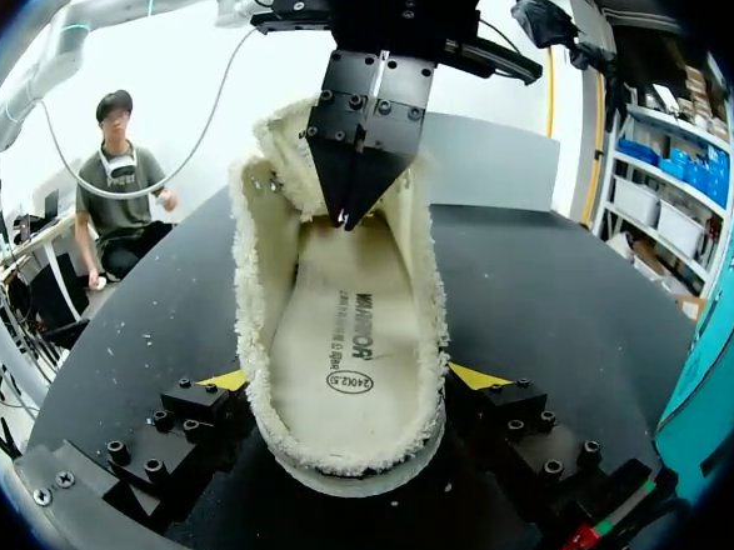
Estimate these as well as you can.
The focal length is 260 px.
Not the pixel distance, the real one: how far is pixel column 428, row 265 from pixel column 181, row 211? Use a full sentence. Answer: Going straight from pixel column 428, row 265 to pixel column 181, row 211 covers 1781 mm.
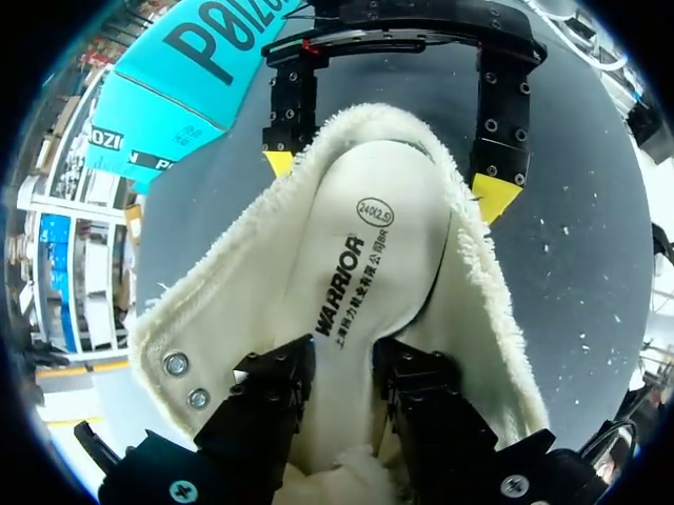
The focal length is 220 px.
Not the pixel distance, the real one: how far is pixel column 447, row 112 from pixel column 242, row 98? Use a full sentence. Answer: Going straight from pixel column 447, row 112 to pixel column 242, row 98 covers 203 mm.
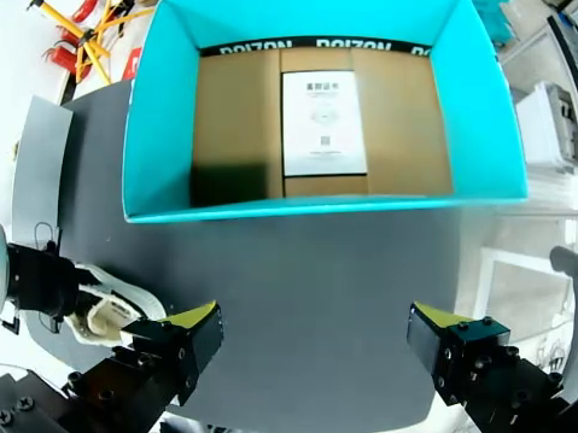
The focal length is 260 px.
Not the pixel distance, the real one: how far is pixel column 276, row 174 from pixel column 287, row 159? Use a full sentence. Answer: Going straight from pixel column 276, row 174 to pixel column 287, row 159 covers 25 mm.
